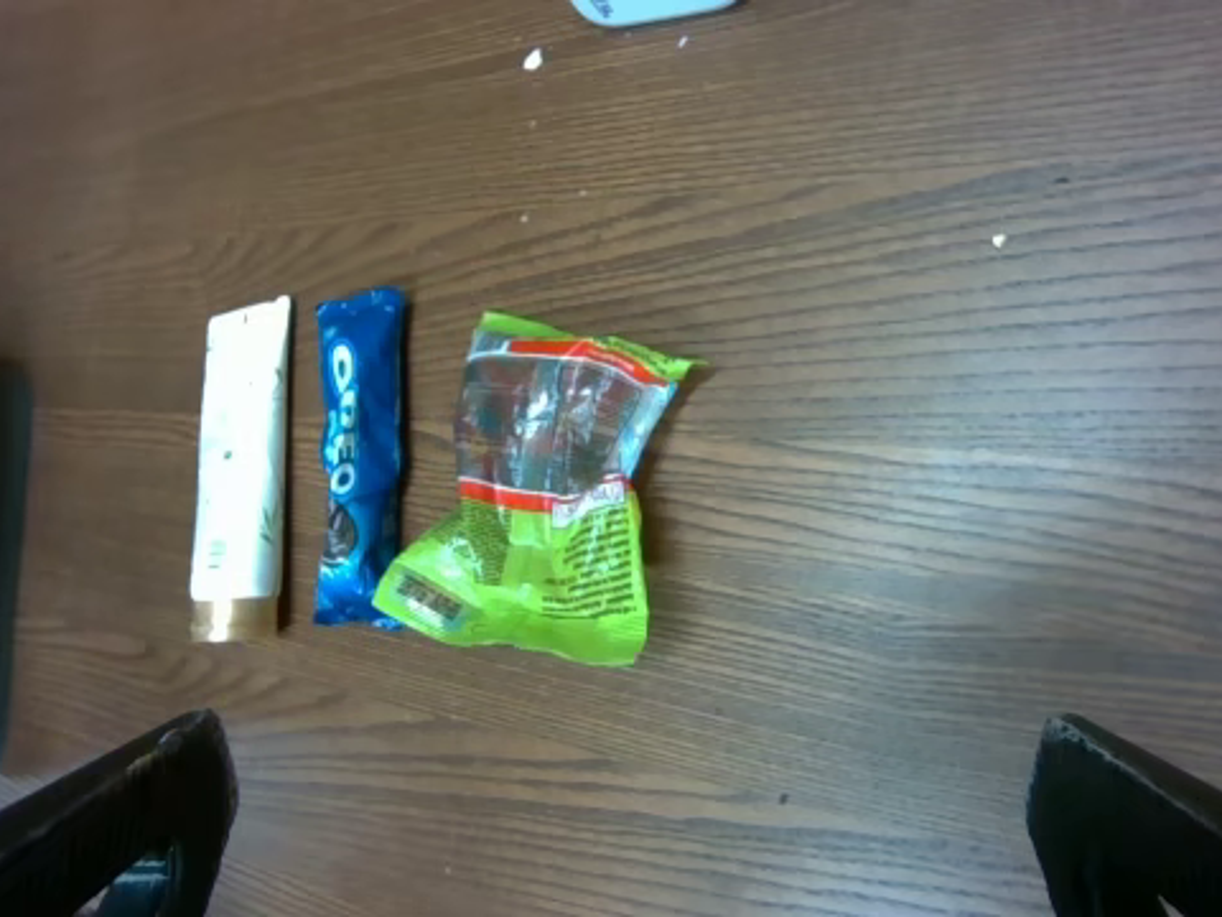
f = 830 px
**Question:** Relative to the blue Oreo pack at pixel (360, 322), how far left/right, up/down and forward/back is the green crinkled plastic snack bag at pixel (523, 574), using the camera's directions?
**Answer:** right: 0.103 meters, down: 0.132 meters, back: 0.081 meters

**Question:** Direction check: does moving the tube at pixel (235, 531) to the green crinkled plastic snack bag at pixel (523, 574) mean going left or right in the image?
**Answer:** right

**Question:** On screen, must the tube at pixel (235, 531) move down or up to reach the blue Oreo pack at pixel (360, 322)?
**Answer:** up

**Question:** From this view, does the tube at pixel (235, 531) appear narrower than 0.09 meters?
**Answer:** yes

